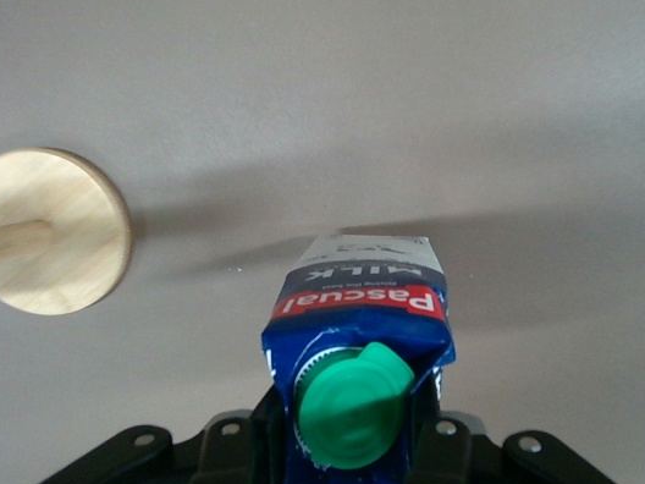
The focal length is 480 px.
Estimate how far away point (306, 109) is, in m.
0.331
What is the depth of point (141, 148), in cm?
33.6
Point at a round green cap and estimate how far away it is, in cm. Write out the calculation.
Location: (352, 396)
Edge pixels: (335, 467), (364, 349)
Size in pixels = sqrt((364 - 335)**2 + (467 - 349)**2) = 122 px
Actual size ~ 3.3 cm
Depth = focal length * actual size / size in pixels = 480 * 3.3 / 122 = 13.0 cm
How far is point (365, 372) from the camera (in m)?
0.130
